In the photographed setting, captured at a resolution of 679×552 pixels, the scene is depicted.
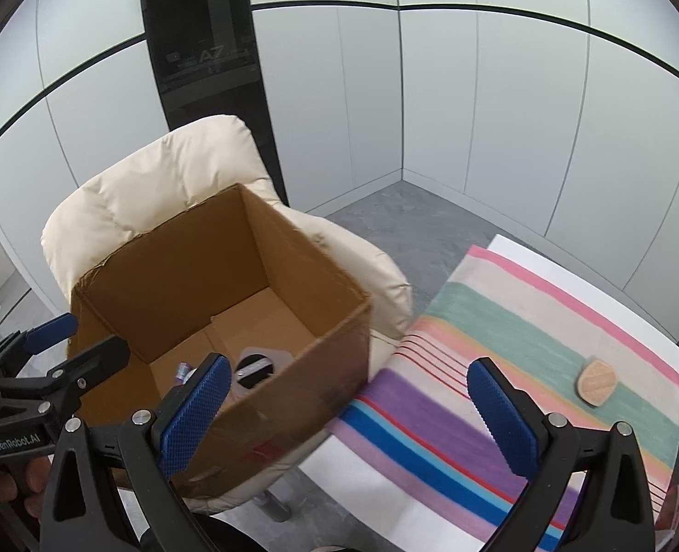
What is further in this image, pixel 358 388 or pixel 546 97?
pixel 546 97

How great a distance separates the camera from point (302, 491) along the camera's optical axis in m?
0.58

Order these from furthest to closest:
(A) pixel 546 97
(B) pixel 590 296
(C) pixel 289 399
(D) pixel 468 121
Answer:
1. (D) pixel 468 121
2. (A) pixel 546 97
3. (B) pixel 590 296
4. (C) pixel 289 399

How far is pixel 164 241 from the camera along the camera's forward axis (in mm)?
337

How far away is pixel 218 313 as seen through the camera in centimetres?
47.3

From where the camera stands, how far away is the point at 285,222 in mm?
304

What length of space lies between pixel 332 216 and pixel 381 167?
1.299 ft

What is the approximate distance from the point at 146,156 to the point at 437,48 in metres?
1.24

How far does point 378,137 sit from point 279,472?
4.711ft

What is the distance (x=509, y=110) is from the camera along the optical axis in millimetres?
857

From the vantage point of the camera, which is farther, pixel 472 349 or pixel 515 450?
pixel 472 349

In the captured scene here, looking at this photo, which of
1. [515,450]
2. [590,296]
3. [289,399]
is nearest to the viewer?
[515,450]

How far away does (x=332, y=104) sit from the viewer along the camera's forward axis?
41.90 inches

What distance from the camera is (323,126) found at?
1107mm

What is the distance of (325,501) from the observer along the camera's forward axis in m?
0.56

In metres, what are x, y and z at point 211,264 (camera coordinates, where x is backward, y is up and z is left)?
(-0.412, 0.017, 0.200)

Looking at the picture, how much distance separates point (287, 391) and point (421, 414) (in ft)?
0.60

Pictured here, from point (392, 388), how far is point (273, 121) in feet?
3.34

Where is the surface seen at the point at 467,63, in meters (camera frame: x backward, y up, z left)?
(-0.866, 0.909, -0.539)

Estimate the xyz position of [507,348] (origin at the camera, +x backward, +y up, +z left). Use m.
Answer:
(-0.344, -0.103, -0.238)

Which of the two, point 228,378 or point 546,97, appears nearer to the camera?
point 228,378

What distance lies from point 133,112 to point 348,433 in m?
1.02

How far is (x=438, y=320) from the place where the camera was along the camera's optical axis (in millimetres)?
394
